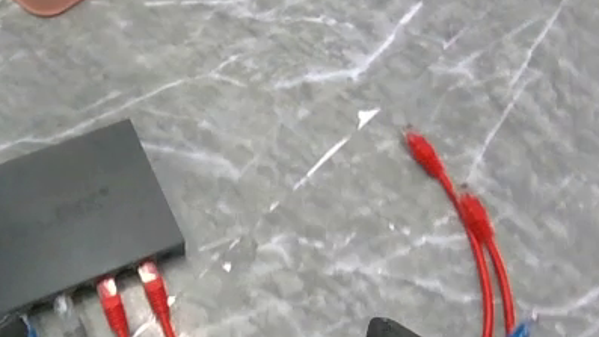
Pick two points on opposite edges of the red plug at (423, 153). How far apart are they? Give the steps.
True span ≈ 4.1 cm
Edges: (405, 134), (444, 174)
Span in pixels = √((444 − 405)² + (174 − 134)²) = 56 px
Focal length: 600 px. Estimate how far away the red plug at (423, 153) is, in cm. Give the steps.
Distance from the camera = focal length × true span / span in pixels = 600 × 4.1 / 56 = 43.9 cm
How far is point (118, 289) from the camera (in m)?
0.397
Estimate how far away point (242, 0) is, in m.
0.482
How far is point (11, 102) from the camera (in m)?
0.441
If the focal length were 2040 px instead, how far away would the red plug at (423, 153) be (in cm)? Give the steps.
Distance from the camera = focal length × true span / span in pixels = 2040 × 4.1 / 56 = 149.4 cm
